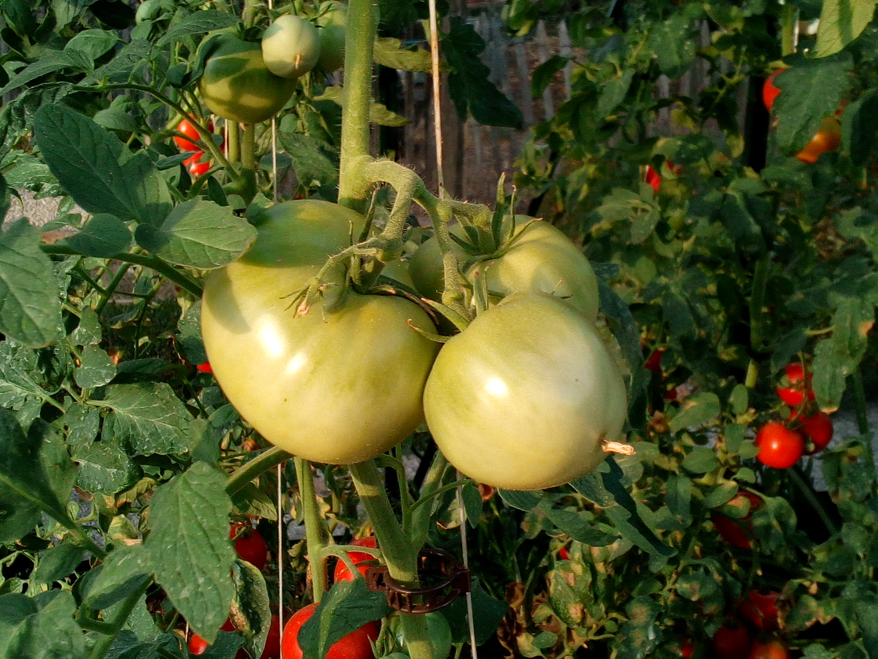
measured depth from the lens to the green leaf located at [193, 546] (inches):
15.1
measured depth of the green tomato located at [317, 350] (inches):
15.4
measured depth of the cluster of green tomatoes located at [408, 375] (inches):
15.8
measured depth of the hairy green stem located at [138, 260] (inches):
16.3
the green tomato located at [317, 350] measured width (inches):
3.1
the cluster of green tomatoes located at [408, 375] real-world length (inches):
5.4
